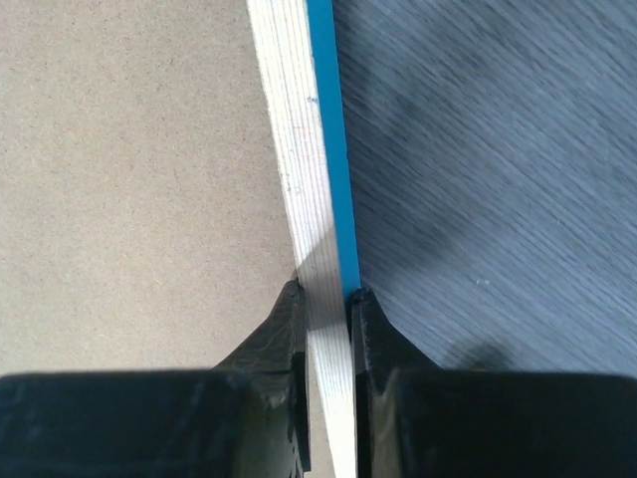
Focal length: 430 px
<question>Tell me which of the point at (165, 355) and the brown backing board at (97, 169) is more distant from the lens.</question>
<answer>the point at (165, 355)</answer>
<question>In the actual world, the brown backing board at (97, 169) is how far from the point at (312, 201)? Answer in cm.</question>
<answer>8.8 cm</answer>
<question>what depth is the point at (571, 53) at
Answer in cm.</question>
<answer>10.9 cm</answer>
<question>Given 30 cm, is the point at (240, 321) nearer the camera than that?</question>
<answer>yes</answer>
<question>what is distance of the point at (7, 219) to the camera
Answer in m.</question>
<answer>0.189 m</answer>
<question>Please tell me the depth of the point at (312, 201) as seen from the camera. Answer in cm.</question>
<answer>12.6 cm</answer>
